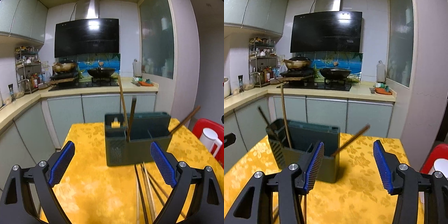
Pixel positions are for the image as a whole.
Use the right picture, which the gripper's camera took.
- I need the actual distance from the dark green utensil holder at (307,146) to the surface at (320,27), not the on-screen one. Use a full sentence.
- A straight line from the dark green utensil holder at (307,146) to the surface at (320,27) would be 1.368 meters long.
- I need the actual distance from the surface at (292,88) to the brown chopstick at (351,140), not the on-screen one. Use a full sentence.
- A straight line from the surface at (292,88) to the brown chopstick at (351,140) would be 1.013 meters long.
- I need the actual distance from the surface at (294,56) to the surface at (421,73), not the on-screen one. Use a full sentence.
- A straight line from the surface at (294,56) to the surface at (421,73) would be 1.496 meters long.
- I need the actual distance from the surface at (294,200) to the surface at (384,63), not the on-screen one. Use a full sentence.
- A straight line from the surface at (294,200) to the surface at (384,63) would be 1.557 meters long.
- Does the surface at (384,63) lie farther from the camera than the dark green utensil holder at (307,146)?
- Yes
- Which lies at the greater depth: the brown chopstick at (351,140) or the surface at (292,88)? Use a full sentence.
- Of the brown chopstick at (351,140) and the surface at (292,88), the more distant from the viewpoint is the surface at (292,88).
